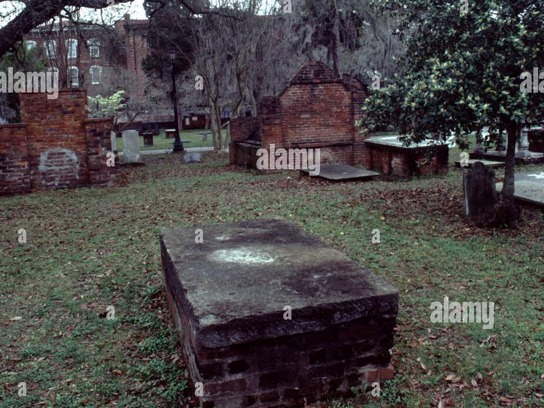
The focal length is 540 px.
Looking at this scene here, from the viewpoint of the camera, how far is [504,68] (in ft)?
24.0

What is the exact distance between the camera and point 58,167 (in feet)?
44.0

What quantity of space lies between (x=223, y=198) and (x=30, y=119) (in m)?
5.24

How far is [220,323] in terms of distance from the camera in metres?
3.31

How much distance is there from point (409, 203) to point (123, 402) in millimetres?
7216

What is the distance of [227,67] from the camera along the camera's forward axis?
23135mm

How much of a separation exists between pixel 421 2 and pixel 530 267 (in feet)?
14.3

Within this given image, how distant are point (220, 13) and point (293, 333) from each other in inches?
670

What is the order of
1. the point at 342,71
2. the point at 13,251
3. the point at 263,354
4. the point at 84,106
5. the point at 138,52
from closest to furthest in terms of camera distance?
the point at 263,354, the point at 13,251, the point at 84,106, the point at 342,71, the point at 138,52

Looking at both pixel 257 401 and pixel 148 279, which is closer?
pixel 257 401

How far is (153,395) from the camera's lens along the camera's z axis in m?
4.02

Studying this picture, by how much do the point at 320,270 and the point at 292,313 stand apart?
872 mm

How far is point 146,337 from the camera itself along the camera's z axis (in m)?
5.03

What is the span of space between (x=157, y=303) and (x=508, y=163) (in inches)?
226

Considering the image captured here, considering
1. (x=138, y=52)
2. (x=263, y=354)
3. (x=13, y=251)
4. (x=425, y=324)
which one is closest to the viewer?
(x=263, y=354)

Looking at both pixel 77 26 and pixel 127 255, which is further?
pixel 77 26

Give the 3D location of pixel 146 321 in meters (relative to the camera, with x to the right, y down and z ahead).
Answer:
(-1.24, 1.16, 5.40)

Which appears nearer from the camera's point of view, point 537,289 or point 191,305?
point 191,305

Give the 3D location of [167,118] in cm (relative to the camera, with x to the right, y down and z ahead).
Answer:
(-957, -779, 4919)

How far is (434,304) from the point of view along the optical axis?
17.5 feet

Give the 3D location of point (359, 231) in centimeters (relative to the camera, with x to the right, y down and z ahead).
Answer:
(134, 42, 825)

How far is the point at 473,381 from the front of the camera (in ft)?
12.9

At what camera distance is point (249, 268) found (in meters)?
4.44
